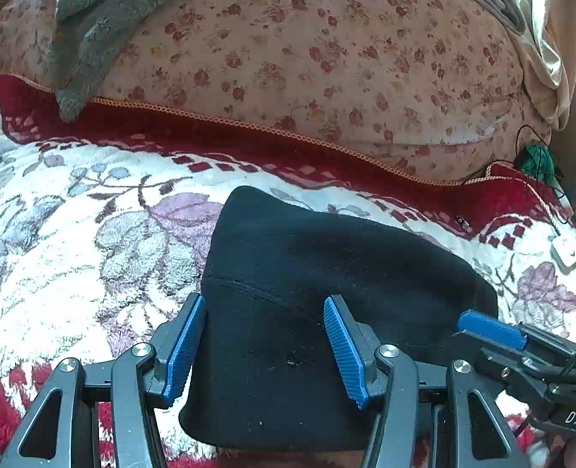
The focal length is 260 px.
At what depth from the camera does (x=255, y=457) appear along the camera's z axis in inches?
4.55

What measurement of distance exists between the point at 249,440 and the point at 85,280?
0.16 metres

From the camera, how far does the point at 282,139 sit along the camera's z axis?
0.40 meters

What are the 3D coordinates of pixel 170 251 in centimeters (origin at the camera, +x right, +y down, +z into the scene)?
(-9.4, 1.4, 19.6)

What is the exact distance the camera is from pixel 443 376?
0.07m

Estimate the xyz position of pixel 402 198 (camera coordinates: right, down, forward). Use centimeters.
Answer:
(19.2, -5.9, 40.6)

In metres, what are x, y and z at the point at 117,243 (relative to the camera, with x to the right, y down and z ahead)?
(-0.141, 0.008, 0.185)

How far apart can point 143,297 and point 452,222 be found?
18.99 inches

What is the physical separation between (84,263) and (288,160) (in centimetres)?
30.4

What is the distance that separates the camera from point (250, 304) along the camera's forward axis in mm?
123

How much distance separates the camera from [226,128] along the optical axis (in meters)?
0.38

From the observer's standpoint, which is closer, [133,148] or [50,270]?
[50,270]

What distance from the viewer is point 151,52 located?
1.059 ft

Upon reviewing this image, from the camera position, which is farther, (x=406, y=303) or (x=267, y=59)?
(x=267, y=59)

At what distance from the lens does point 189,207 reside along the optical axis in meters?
0.24

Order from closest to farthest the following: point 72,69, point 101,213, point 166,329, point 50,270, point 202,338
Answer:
point 166,329
point 202,338
point 50,270
point 101,213
point 72,69

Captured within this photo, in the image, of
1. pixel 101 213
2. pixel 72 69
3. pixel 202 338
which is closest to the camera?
pixel 202 338

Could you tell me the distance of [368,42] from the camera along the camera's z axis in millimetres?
371

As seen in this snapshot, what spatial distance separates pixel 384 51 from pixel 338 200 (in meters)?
0.34

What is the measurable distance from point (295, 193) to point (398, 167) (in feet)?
0.82

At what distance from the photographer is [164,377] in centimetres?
6.5

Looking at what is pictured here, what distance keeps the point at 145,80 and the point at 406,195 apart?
48.5cm

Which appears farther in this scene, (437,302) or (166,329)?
(437,302)
